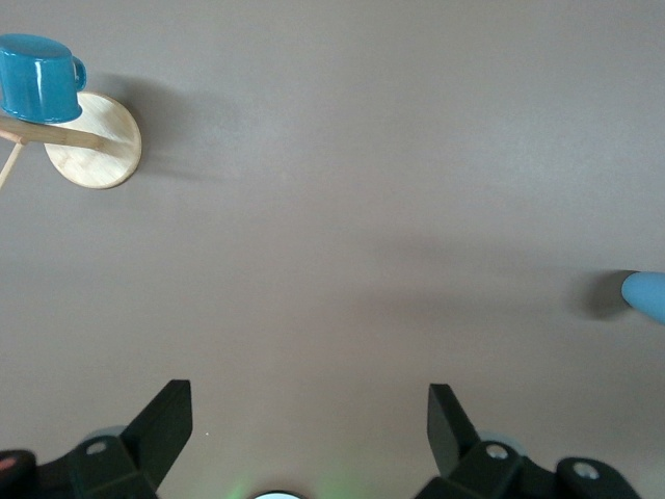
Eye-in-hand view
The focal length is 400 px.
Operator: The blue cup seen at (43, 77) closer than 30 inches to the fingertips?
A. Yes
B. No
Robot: A.
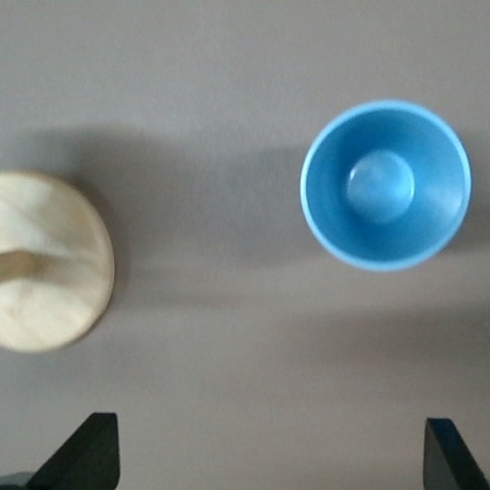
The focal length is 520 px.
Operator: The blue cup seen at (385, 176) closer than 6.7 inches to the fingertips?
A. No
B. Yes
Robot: A.
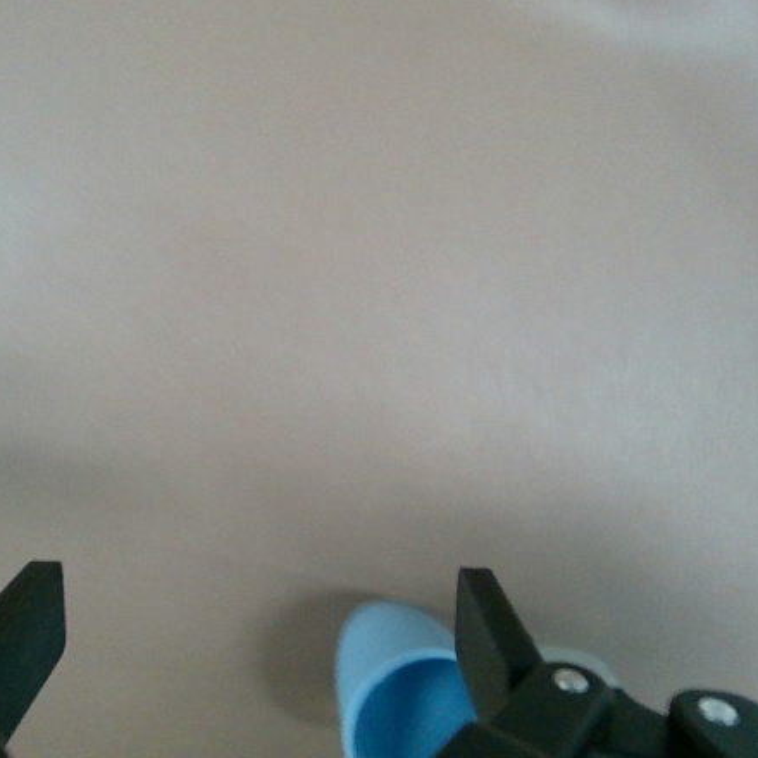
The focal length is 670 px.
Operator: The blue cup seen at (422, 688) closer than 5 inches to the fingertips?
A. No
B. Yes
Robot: A.
